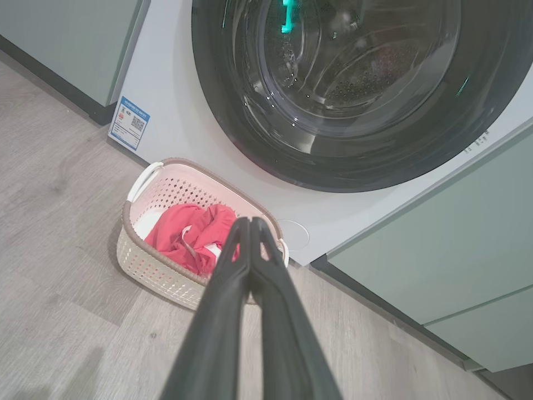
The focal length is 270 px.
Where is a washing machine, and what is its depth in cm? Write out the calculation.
Position in the image: (336, 100)
Opposite edges: (109, 132), (517, 132)
Apparent span = 517 − 109 = 408 px
Physical span ≈ 82.8 cm
Depth = focal length × physical span ÷ apparent span = 270 × 82.8 ÷ 408 = 54.8 cm
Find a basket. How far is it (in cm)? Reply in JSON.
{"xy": [173, 182], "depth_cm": 58.6}
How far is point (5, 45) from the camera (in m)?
0.579
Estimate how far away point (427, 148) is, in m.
0.460
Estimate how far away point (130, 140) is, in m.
0.638
